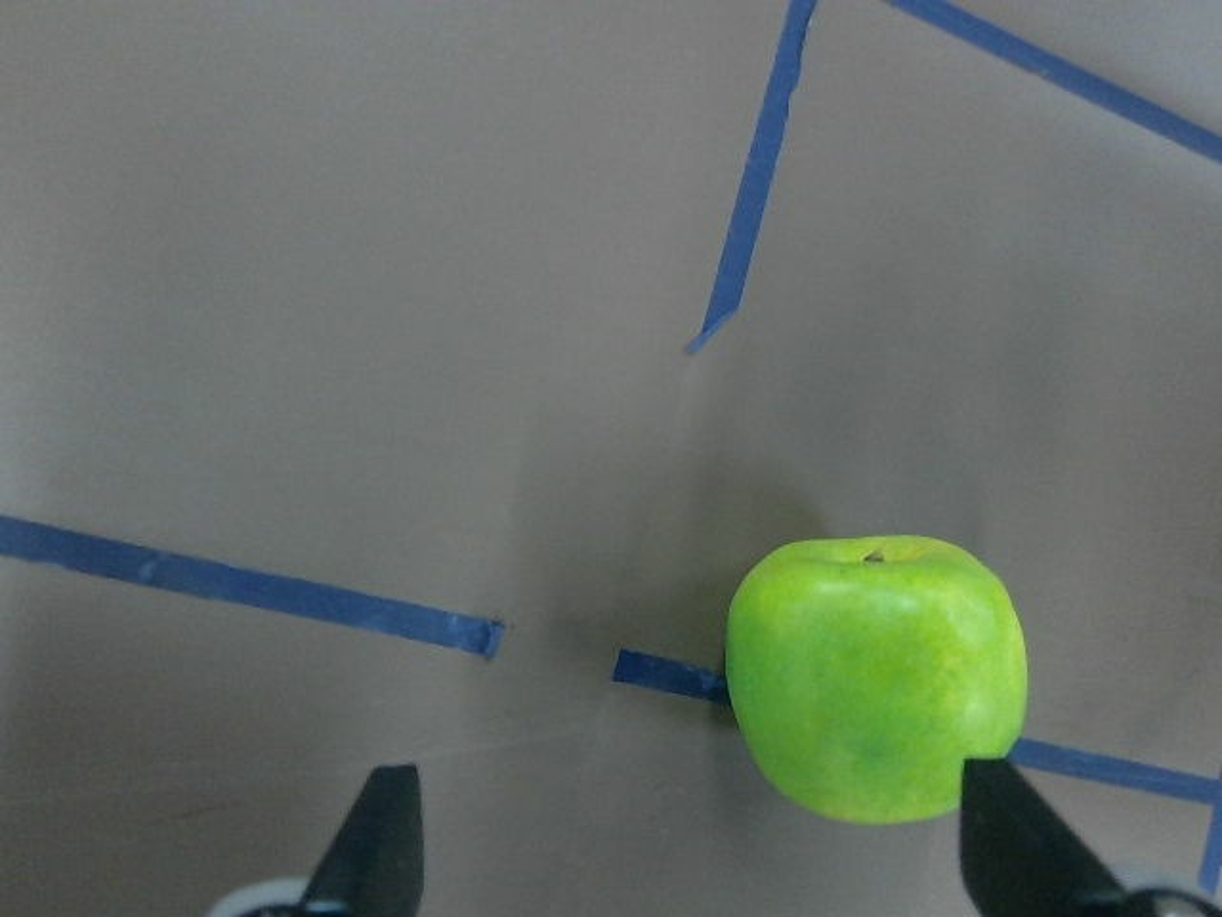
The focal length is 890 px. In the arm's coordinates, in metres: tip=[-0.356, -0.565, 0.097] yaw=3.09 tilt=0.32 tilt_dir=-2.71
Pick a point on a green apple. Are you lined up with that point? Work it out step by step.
Green apple: pixel (875, 658)
Where the gripper would land: (559, 668)
Error right in the picture ≈ 0.068 m
Error up in the picture ≈ 0.009 m
Picture right, in the arm's axes = (cos(yaw), sin(yaw)) = (cos(3.09), sin(3.09)) = (-0.999, 0.052)
Picture up, in the arm's axes = (-sin(yaw), cos(yaw)) = (-0.052, -0.999)
Move = error right * picture right + error up * picture up = 0.068 * (-0.999, 0.052) + 0.009 * (-0.052, -0.999) = (-0.068, -0.005) m
Goal = tip + move = (-0.356, -0.565) + (-0.068, -0.005) = (-0.424, -0.570) m
Length of the move = sqrt((-0.068)^2 + (-0.005)^2) = 0.068 m
Lined up (within 0.02 m)? 0.068 >= 0.02, so no
